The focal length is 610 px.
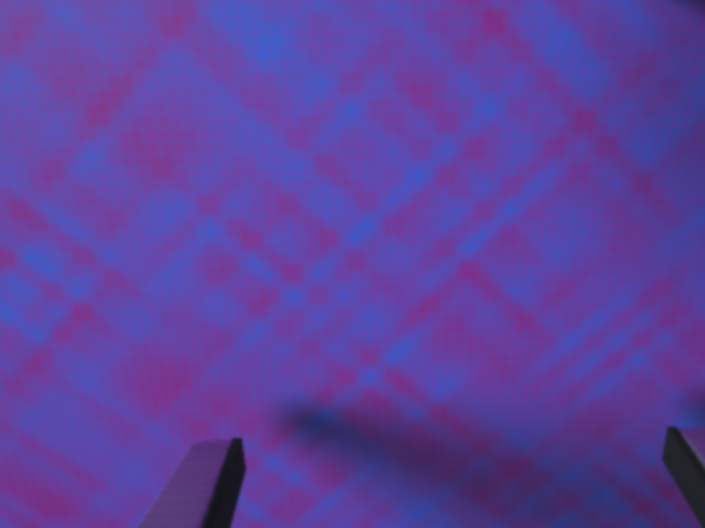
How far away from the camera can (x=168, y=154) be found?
9.3 cm

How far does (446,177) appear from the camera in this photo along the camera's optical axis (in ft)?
0.31

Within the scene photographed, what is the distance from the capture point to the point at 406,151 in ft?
0.30

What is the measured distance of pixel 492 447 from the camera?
0.12 m

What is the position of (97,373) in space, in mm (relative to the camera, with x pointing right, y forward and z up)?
(-44, 111, -19)

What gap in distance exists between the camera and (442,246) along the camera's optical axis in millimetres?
99

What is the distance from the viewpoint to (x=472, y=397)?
0.11 metres

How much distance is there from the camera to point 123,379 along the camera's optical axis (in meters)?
0.11

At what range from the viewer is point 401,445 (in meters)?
0.12

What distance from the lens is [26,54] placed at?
0.09 meters
